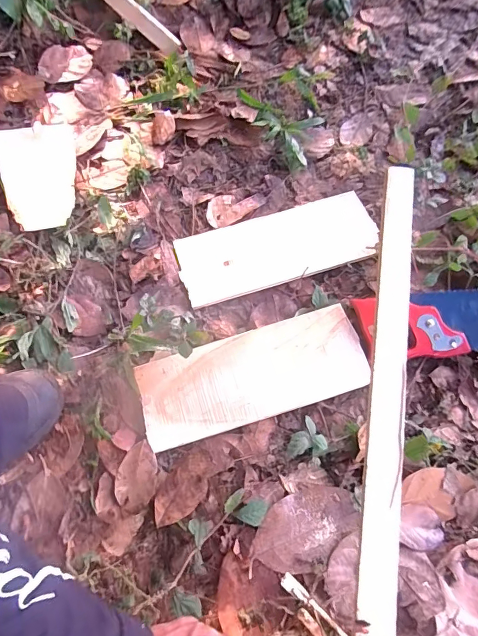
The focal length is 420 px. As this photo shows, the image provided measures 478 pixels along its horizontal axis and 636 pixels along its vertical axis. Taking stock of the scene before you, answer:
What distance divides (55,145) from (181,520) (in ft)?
2.060

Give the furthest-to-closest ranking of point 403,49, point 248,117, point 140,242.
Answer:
point 403,49
point 248,117
point 140,242

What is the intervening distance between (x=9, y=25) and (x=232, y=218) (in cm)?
55.7

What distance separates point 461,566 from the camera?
0.475m

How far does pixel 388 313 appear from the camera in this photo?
0.450 m

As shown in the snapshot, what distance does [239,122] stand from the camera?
751mm

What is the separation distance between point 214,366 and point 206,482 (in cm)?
14.9

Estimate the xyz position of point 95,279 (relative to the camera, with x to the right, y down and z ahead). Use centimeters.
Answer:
(-22.0, -5.8, 64.2)

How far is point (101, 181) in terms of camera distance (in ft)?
2.356

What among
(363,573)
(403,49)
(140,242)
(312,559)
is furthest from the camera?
(403,49)

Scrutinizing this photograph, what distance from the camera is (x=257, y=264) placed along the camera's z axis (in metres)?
0.642

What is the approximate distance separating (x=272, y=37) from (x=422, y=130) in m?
0.375

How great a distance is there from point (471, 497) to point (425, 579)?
0.112 meters

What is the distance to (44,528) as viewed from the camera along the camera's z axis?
509mm

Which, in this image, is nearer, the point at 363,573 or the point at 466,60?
the point at 363,573

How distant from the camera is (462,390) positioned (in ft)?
1.869

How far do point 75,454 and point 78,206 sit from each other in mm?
393

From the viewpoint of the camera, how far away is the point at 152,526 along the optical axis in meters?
0.519

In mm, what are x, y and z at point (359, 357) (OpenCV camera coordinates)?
(166, 55, 579)

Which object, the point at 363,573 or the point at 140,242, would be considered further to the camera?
the point at 140,242

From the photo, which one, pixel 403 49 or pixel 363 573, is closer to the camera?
pixel 363 573

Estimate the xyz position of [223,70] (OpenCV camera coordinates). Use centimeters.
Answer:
(-3.1, -48.6, 82.2)

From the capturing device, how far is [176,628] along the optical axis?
0.365 meters
